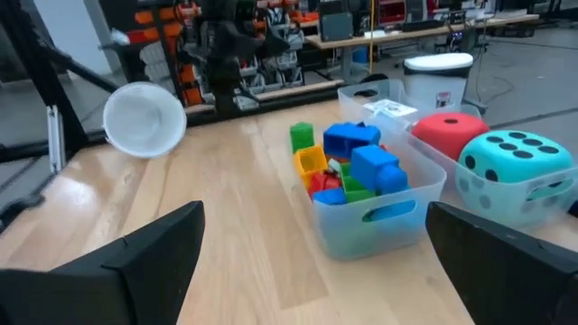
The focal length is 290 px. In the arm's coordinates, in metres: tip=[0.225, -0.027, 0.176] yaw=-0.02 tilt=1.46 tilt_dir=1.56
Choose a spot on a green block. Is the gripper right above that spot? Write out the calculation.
Green block: at (302, 130)
Spot straight below the gripper: below the image
Gap right in the image ≈ -0.007 m
Gap up in the image ≈ 0.284 m
Image right, in the arm's axes = (cos(yaw), sin(yaw)) = (cos(-0.02), sin(-0.02)) = (1.000, -0.020)
Image up, in the arm's axes = (-sin(yaw), cos(yaw)) = (0.020, 1.000)
Move = gap right · image right + gap up · image up = -0.007 · (1.000, -0.020) + 0.284 · (0.020, 1.000) = (-0.001, 0.284) m
Target = tip + move = (0.225, -0.027) + (-0.001, 0.284) = (0.224, 0.257) m
Length of the move = √((-0.001)² + 0.284²) = 0.284 m
Lined up (within 0.02 m)? 0.284 ≥ 0.02, so no
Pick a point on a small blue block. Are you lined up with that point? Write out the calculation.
Small blue block: at (328, 195)
Spot straight below the gripper: below the image
Gap right in the image ≈ 0.013 m
Gap up in the image ≈ 0.177 m
Image right, in the arm's axes = (cos(yaw), sin(yaw)) = (cos(-0.02), sin(-0.02)) = (1.000, -0.020)
Image up, in the arm's axes = (-sin(yaw), cos(yaw)) = (0.020, 1.000)
Move = gap right · image right + gap up · image up = 0.013 · (1.000, -0.020) + 0.177 · (0.020, 1.000) = (0.017, 0.177) m
Target = tip + move = (0.225, -0.027) + (0.017, 0.177) = (0.242, 0.150) m
Length of the move = √(0.017² + 0.177²) = 0.178 m
Lined up (within 0.02 m)? 0.178 ≥ 0.02, so no
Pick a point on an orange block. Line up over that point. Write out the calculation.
Orange block: at (310, 162)
Spot straight below the gripper: below the image
Gap right in the image ≈ -0.001 m
Gap up in the image ≈ 0.271 m
Image right, in the arm's axes = (cos(yaw), sin(yaw)) = (cos(-0.02), sin(-0.02)) = (1.000, -0.020)
Image up, in the arm's axes = (-sin(yaw), cos(yaw)) = (0.020, 1.000)
Move = gap right · image right + gap up · image up = -0.001 · (1.000, -0.020) + 0.271 · (0.020, 1.000) = (0.004, 0.271) m
Target = tip + move = (0.225, -0.027) + (0.004, 0.271) = (0.229, 0.244) m
Length of the move = √(0.004² + 0.271²) = 0.271 m
Lined up before moving (within 0.02 m)? 0.271 ≥ 0.02, so no
